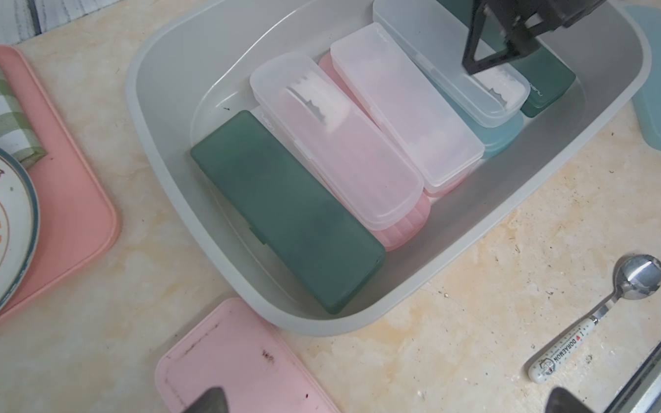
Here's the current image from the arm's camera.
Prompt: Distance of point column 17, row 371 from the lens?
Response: Approximately 31.9 cm.

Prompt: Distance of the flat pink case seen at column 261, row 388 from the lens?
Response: Approximately 27.0 cm.

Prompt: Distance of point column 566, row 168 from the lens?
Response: Approximately 34.5 cm.

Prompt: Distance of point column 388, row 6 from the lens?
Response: Approximately 38.7 cm.

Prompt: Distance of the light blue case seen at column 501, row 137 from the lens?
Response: Approximately 33.6 cm.

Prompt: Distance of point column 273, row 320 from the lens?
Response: Approximately 23.0 cm.

